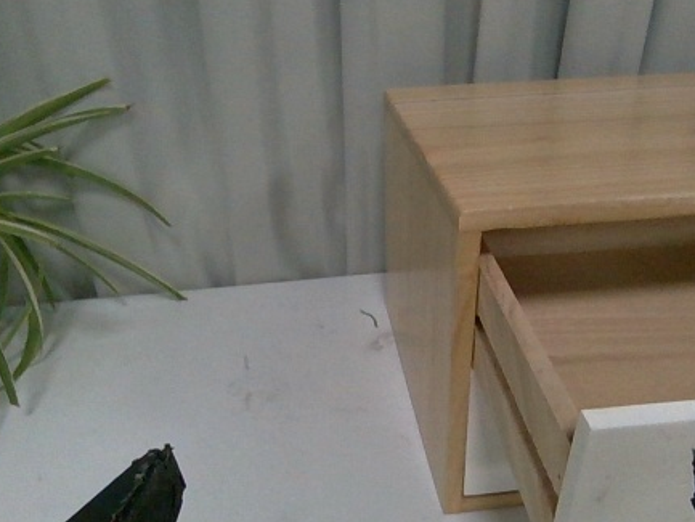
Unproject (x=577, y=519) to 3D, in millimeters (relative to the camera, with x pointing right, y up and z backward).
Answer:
(77, -87, -209)

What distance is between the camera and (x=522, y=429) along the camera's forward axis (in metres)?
0.265

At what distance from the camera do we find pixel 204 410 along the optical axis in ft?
1.616

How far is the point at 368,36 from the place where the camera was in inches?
21.26

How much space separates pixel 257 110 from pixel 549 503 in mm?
434

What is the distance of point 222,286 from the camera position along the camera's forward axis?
2.177ft

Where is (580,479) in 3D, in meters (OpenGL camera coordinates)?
(0.075, -0.070, -0.199)

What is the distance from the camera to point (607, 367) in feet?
1.100

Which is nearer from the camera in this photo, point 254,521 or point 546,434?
point 546,434

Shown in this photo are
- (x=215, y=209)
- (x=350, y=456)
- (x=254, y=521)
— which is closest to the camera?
(x=254, y=521)

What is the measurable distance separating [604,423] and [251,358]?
15.69 inches

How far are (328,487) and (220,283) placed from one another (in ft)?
0.975

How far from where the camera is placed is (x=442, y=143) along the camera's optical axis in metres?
0.398

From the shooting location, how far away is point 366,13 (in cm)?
53.2

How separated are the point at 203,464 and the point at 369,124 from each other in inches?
12.54

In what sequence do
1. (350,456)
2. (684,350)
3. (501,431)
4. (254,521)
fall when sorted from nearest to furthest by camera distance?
(501,431)
(684,350)
(254,521)
(350,456)

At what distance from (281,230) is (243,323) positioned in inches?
3.86

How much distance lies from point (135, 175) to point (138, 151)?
0.92 inches

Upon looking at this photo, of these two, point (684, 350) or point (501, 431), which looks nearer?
point (501, 431)

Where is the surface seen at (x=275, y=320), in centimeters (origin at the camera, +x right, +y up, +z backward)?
(-6.8, -5.7, -60.5)

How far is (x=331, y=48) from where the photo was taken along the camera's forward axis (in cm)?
55.5

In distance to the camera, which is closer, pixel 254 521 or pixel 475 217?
pixel 475 217

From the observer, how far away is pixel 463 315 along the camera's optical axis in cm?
32.0
